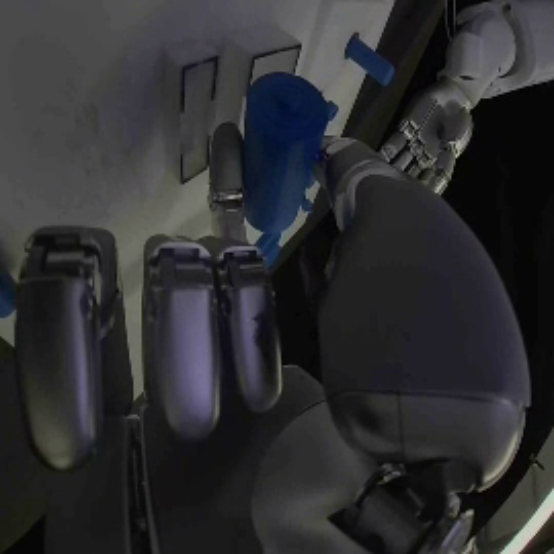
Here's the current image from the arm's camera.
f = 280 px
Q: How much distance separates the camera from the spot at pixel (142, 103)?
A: It's 96 millimetres away.
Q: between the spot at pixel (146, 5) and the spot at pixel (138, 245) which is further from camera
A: The more distant is the spot at pixel (138, 245).
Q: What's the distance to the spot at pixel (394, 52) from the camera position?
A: I'd estimate 335 millimetres.
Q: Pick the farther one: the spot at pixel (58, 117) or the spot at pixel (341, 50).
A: I think the spot at pixel (341, 50).
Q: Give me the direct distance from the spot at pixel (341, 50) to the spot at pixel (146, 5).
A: approx 178 millimetres
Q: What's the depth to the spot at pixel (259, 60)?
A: Approximately 109 millimetres.
